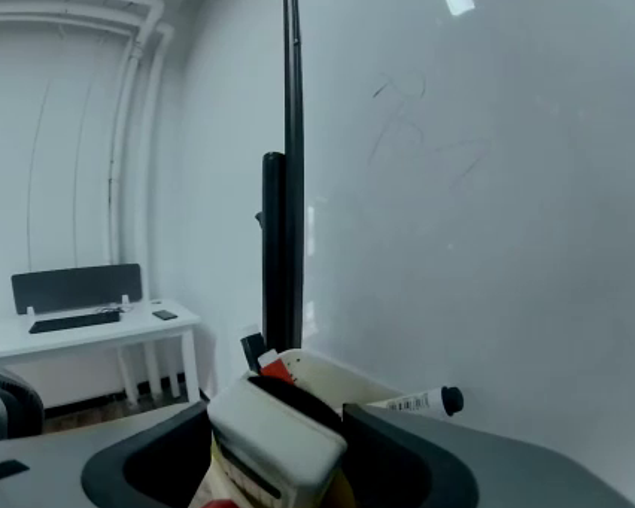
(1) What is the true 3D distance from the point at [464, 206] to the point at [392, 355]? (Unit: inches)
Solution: About 3.5 inches apart.
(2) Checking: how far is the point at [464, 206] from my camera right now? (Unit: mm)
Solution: About 106 millimeters.
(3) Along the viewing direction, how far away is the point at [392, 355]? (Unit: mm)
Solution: Somewhere near 125 millimeters.
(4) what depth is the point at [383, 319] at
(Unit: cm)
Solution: Close to 13.1 centimeters.
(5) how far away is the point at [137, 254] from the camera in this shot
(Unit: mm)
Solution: Close to 1199 millimeters.
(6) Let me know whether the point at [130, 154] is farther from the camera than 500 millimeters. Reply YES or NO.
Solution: YES
